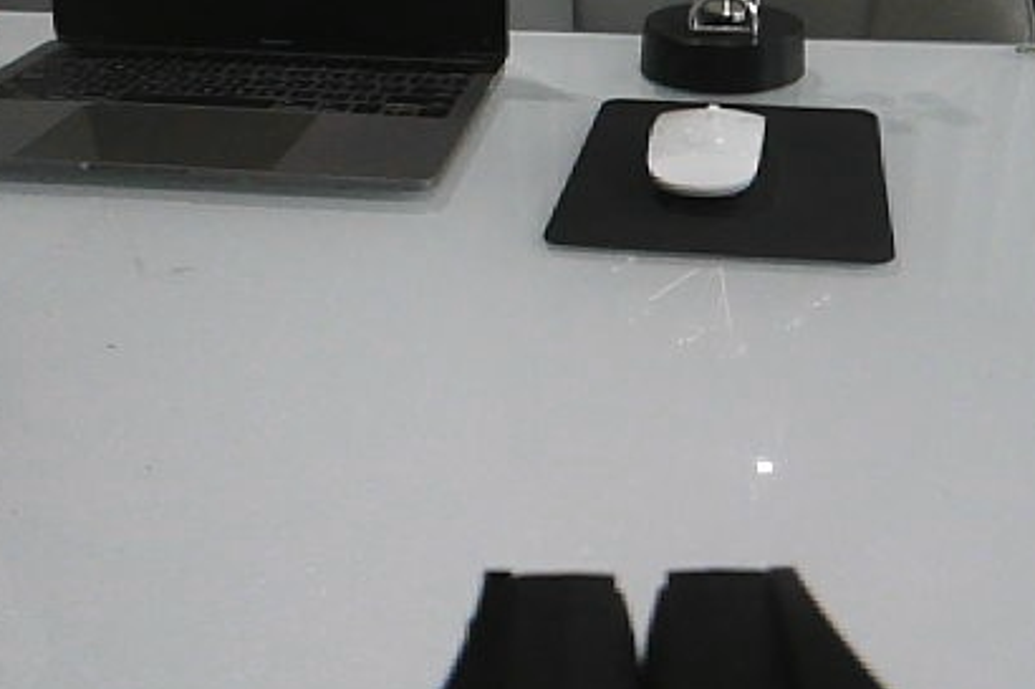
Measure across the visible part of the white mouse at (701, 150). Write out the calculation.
Actual size ~ 5.7 cm
Edges: (647, 150), (761, 150)
Size in pixels = 761 - 647 = 114 px
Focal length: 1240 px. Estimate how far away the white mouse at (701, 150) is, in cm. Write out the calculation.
Depth = focal length * actual size / size in pixels = 1240 * 5.7 / 114 = 62.0 cm
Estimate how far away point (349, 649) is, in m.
0.35
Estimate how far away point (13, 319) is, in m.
0.52
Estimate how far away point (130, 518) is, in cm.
40.2
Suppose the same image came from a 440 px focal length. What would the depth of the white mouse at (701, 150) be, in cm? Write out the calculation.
Depth = focal length * actual size / size in pixels = 440 * 5.7 / 114 = 22.0 cm
